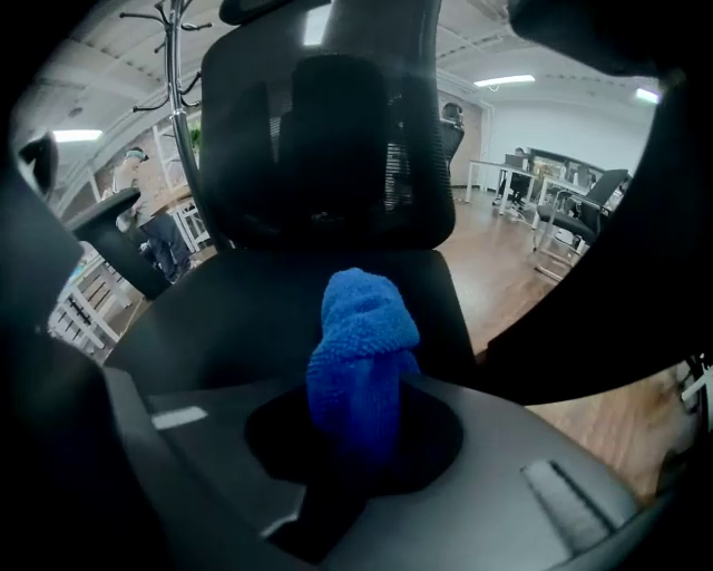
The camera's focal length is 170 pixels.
1. what depth is the cloth at <362, 346> at
No need to be exact.
7 cm
2. Camera-wise, point <416, 165> or point <372, 339>, which is closer?
point <372, 339>
3. Can you tell if point <388, 364> is closer to the camera than point <430, 193>? (yes/no)
yes
4. Pick the farther one: point <369, 379> or point <231, 261>.
point <231, 261>
5. Tell me if point <321, 396> is nearer to the camera than 4 cm. (yes/no)
no
